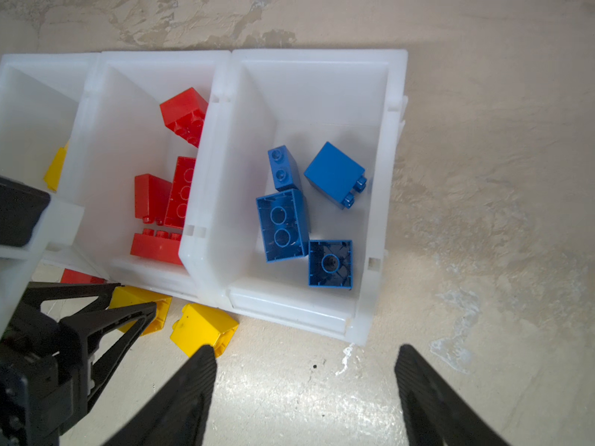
If the image is turned a quarter turn clockwise, does the smaller slope-topped blue brick @ x=336, y=175 end up lower or higher than the yellow square brick @ x=204, y=326?
1) higher
2) lower
Answer: 2
Is more or less of the yellow square brick @ x=204, y=326 found on the photo's right half than on its left half?
1) more
2) less
Answer: 2
